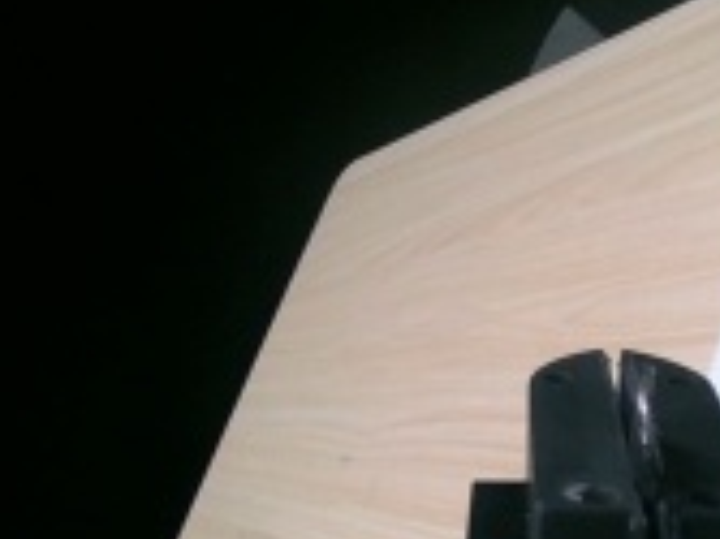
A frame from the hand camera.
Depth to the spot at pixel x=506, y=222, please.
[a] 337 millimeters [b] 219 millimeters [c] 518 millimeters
c
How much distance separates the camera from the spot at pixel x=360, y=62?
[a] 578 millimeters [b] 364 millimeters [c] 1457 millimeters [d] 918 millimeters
c
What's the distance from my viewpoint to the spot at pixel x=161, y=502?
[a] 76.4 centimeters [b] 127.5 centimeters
b
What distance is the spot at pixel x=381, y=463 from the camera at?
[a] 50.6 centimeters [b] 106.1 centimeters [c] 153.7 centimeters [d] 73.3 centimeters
a
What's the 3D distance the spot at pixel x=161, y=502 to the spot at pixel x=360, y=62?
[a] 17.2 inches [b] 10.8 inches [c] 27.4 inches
c
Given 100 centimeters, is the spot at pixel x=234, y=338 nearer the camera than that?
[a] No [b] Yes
a
